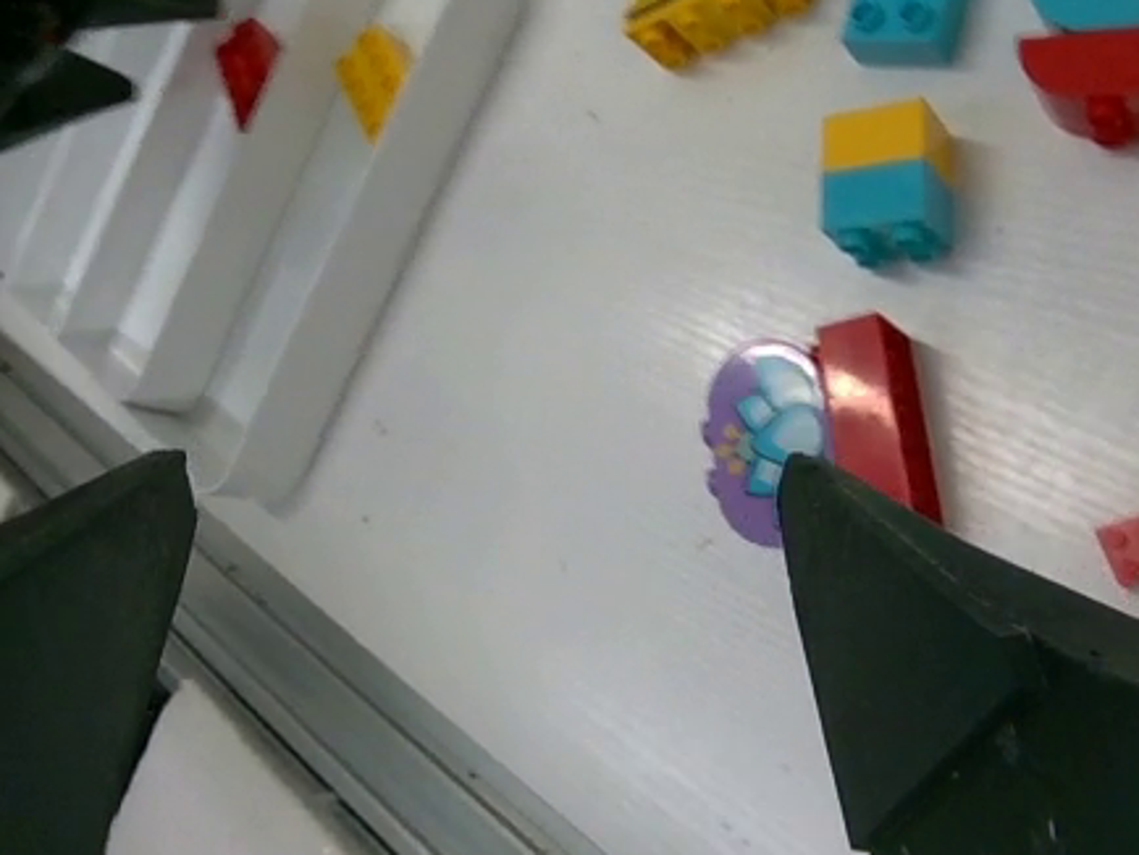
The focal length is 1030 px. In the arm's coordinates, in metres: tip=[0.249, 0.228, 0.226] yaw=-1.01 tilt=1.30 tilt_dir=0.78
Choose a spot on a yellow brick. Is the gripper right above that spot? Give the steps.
Yellow brick: pixel (893, 132)
Spot straight below the gripper: (931, 604)
Gap right in the image ≈ 0.019 m (measured in the arm's xy plane; from this camera angle, the point appears left of the landing spot)
Gap up in the image ≈ 0.133 m
Image right, in the arm's axes = (cos(yaw), sin(yaw)) = (cos(-1.01), sin(-1.01)) = (0.532, -0.847)
Image up, in the arm's axes = (-sin(yaw), cos(yaw)) = (0.847, 0.532)
Move = gap right × image right + gap up × image up = 0.019 × (0.532, -0.847) + 0.133 × (0.847, 0.532) = (0.123, 0.055) m
Target = tip + move = (0.249, 0.228) + (0.123, 0.055) = (0.372, 0.283) m
Length of the move = √(0.123² + 0.055²) = 0.135 m
Lined up (within 0.02 m)? 0.135 ≥ 0.02, so no
